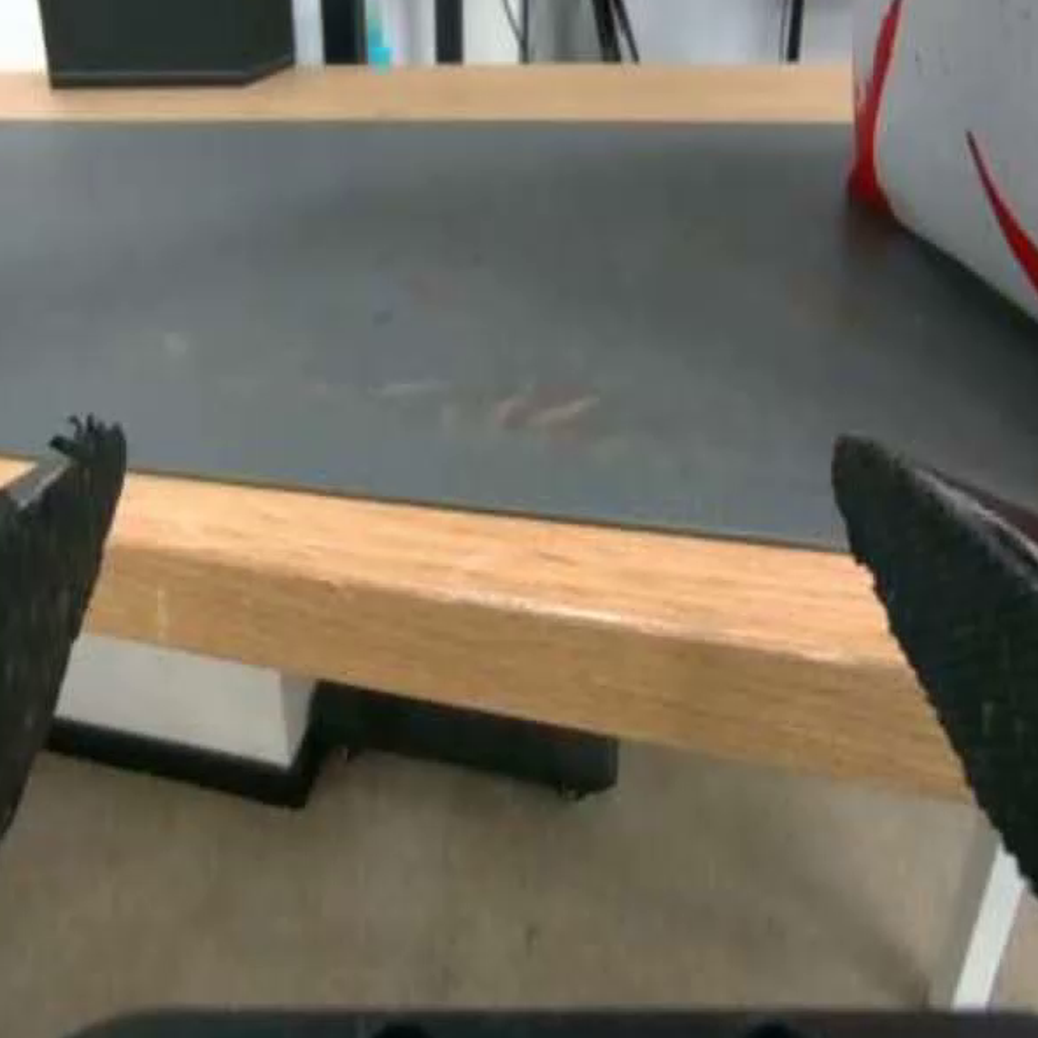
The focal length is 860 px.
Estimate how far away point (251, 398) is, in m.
0.257
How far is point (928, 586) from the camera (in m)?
0.102
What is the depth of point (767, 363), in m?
0.257
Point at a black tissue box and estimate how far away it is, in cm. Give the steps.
Location: (174, 9)
Edge pixels: (40, 16), (290, 4)
Apparent span = √((290 - 40)² + (16 - 4)²) = 250 px
Actual span ≈ 22.8 cm
Depth = focal length · actual span / apparent span = 860 · 22.8 / 250 = 78.4 cm
